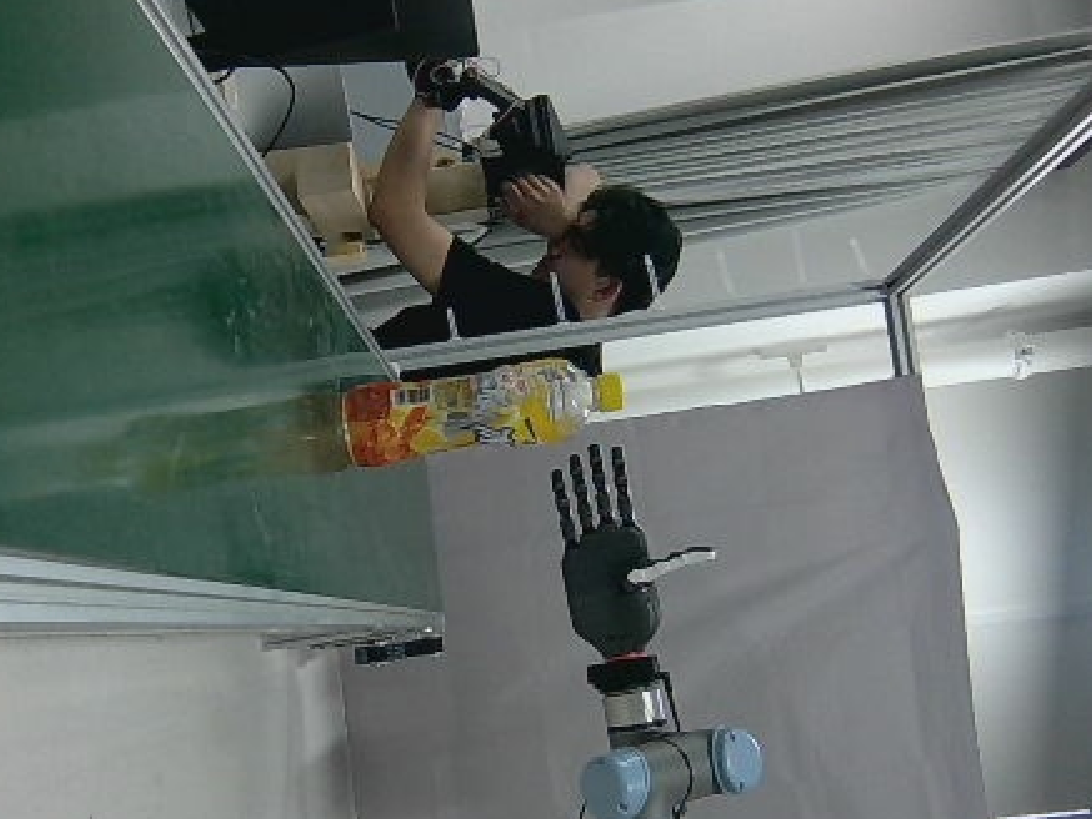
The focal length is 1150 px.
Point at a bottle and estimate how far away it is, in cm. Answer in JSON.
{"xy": [538, 400], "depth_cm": 97.2}
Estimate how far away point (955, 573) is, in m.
1.71
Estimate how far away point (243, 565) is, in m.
0.55
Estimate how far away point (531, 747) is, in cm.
173.7
